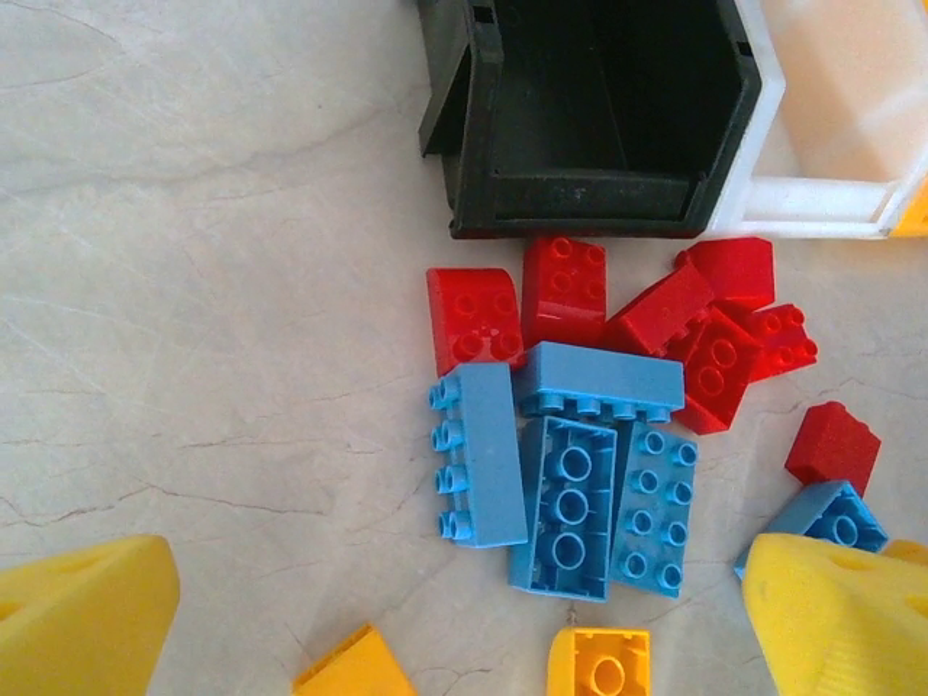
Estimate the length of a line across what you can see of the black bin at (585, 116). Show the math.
Actual size ≈ 13.3 cm
Edge pixels: (424, 118), (748, 118)
Apparent size = 748 - 424 = 324 px
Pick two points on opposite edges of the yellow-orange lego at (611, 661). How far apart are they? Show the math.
Actual size ≈ 3.6 cm
Edge pixels: (548, 661), (648, 661)
Apparent size = 648 - 548 = 100 px
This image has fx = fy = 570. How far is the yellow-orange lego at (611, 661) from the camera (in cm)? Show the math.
Distance from the camera = focal length · actual size / apparent size = 570 · 3.6 / 100 = 20.5 cm
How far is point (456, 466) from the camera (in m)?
0.200
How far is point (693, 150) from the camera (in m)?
0.247
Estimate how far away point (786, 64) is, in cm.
33.8
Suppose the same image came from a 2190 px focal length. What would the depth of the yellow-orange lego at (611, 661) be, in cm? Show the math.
Distance from the camera = focal length · actual size / apparent size = 2190 · 3.6 / 100 = 78.8 cm
